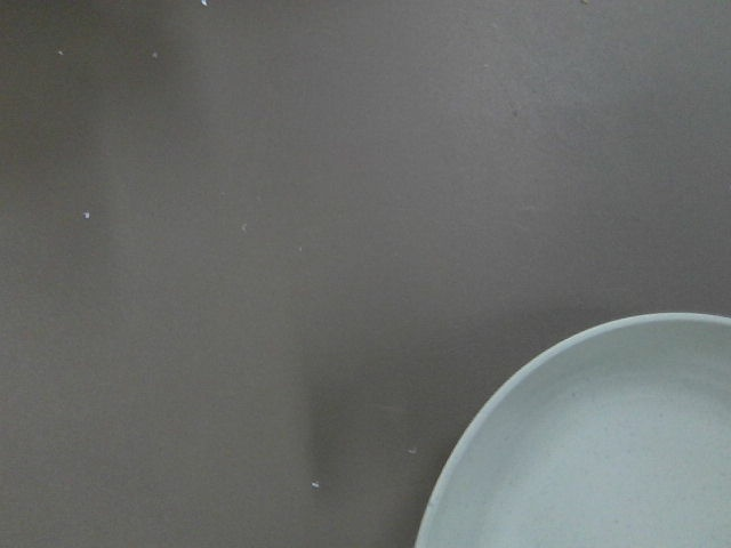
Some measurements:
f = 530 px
Relative to the camera, point column 545, row 413 sits at a depth of 187 millimetres.
Relative to the camera, point column 602, row 285 sits at a depth of 212 millimetres.
From the lens, point column 587, row 259 is about 214 millimetres away.
Point column 252, row 148 has a depth from the camera of 215 millimetres.
Along the camera's viewing axis, point column 508, row 209 is 217 millimetres out.
In this image, the depth of point column 674, row 264 is roughly 217 millimetres.
